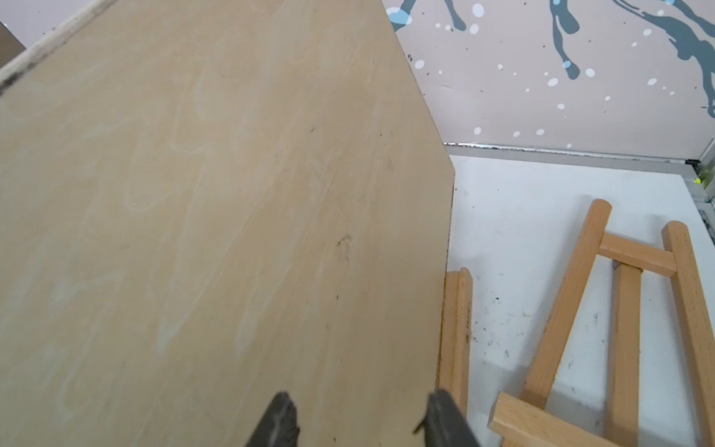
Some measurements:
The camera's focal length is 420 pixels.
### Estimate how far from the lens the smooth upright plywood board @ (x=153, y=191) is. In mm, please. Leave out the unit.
132

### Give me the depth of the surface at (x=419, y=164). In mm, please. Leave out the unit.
349

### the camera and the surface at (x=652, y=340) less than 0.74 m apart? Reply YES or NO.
YES

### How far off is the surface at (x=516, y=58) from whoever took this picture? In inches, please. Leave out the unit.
18.4

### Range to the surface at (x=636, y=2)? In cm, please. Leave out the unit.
40.1

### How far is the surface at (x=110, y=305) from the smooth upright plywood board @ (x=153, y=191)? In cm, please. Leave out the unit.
3.3

